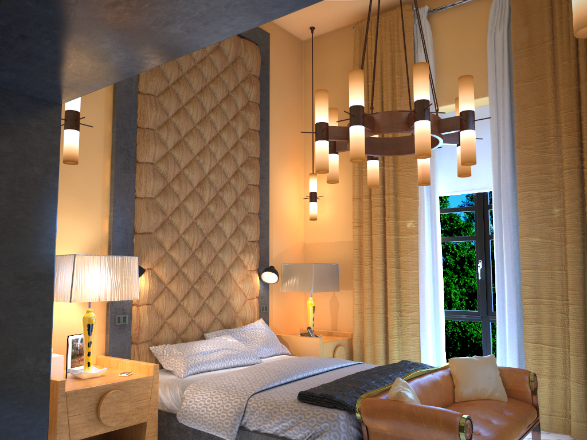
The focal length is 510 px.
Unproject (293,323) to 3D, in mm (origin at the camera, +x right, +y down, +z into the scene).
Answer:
(3, 1066, 5801)

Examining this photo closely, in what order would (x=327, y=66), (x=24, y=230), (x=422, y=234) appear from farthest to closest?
1. (x=327, y=66)
2. (x=422, y=234)
3. (x=24, y=230)

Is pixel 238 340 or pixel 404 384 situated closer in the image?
pixel 404 384

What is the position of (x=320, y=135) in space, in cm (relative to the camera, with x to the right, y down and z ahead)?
(17, -60, 321)

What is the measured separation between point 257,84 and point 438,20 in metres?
1.98

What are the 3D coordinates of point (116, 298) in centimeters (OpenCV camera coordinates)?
(-117, 44, 334)

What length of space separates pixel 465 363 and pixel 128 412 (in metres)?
2.38

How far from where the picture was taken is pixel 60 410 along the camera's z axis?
114 inches

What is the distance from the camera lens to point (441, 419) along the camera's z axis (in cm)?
254

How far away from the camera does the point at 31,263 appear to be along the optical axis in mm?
2270

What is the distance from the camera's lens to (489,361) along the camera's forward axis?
147 inches

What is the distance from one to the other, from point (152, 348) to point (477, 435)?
2512 millimetres

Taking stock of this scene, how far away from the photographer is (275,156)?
5708 mm

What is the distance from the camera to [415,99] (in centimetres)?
284

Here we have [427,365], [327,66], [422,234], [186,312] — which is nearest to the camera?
[427,365]

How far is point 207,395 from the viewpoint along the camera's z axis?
3.39 m

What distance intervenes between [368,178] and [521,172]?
1626 mm

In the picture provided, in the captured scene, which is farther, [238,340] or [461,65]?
[461,65]

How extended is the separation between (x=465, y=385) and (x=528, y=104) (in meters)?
2.52

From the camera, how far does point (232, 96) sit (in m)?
5.10

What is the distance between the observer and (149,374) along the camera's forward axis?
135 inches

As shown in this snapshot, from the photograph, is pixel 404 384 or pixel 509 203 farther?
pixel 509 203

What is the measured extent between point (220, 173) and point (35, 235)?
105 inches
